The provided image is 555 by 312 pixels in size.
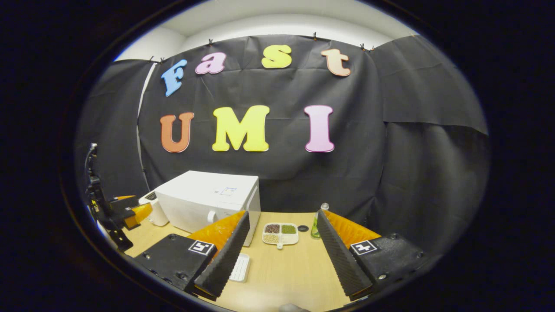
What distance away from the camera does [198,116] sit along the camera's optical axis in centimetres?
73.1

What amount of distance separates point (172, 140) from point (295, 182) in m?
0.898

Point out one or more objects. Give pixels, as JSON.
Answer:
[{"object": "counter", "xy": [282, 277]}]

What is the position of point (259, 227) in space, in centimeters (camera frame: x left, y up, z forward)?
(10.2, -38.8, 62.3)

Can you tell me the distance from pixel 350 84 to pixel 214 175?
3.381ft

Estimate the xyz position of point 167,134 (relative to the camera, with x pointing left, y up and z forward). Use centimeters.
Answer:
(81.1, 20.8, 74.6)

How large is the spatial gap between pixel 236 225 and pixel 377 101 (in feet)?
3.349

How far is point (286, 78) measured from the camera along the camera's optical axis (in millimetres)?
709

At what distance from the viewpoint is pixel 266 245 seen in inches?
19.28

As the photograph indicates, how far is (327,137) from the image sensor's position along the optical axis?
0.751 metres

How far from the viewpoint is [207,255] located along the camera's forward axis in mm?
55

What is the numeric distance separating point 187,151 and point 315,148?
0.808m

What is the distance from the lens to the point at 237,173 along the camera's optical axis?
805 mm

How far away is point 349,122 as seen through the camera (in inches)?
28.74

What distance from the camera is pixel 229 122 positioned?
75.6 cm

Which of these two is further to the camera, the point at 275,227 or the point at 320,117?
the point at 320,117

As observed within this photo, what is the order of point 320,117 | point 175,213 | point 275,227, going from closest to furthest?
point 175,213, point 275,227, point 320,117

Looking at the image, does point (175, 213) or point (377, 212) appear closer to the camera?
point (175, 213)
